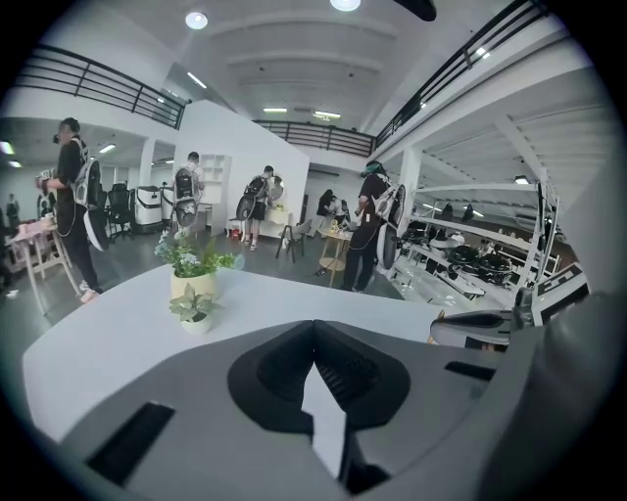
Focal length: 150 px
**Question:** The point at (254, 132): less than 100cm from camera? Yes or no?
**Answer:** no

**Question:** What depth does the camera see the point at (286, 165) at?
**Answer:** Roughly 334.3cm.

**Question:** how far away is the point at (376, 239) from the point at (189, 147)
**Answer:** Best guess: 524.1cm.

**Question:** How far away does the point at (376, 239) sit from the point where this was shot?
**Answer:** Around 152.6cm.

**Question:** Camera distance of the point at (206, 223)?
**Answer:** That's 363.1cm.

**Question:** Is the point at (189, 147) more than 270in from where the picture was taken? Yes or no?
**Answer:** no

